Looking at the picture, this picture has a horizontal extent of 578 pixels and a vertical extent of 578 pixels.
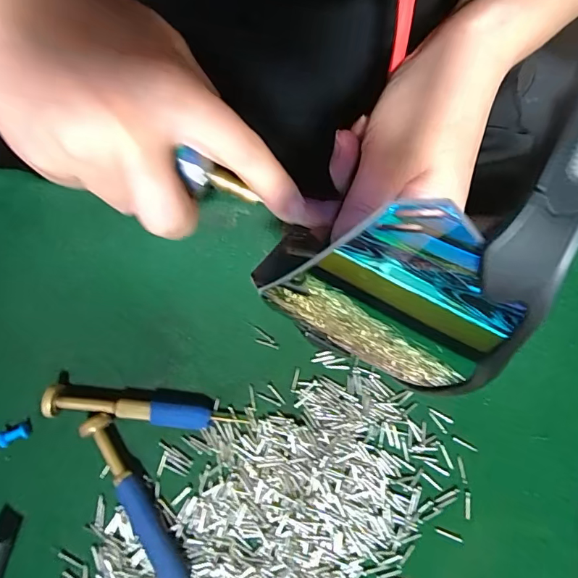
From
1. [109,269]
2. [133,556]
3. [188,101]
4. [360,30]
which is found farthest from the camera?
[360,30]

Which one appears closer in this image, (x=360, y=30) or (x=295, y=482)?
(x=295, y=482)

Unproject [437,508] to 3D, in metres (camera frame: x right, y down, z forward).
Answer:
(0.070, 0.103, 0.217)

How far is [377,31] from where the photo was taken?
0.284m

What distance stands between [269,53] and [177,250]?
0.158 m

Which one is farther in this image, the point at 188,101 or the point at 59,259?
the point at 59,259

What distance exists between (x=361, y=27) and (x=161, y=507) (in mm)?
298

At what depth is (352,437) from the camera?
222 millimetres

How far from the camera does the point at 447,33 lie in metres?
0.188

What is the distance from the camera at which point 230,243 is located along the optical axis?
0.803 feet

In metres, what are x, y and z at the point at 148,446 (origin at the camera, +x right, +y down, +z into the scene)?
(-0.069, 0.077, 0.225)

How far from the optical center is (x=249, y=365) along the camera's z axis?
23.3cm

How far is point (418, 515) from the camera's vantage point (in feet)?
0.709

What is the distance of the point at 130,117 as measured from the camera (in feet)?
0.522

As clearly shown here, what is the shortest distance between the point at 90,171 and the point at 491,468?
0.220 m

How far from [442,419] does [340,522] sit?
6.8cm

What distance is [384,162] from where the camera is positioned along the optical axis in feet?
0.632

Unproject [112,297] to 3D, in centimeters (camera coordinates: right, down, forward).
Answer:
(-9.3, 0.4, 24.1)

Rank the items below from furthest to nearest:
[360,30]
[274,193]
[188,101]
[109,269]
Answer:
[360,30] > [109,269] > [274,193] > [188,101]

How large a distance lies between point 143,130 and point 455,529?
22.0 centimetres

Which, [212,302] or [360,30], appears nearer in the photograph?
[212,302]

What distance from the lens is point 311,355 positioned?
0.232 metres

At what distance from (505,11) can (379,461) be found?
206 mm
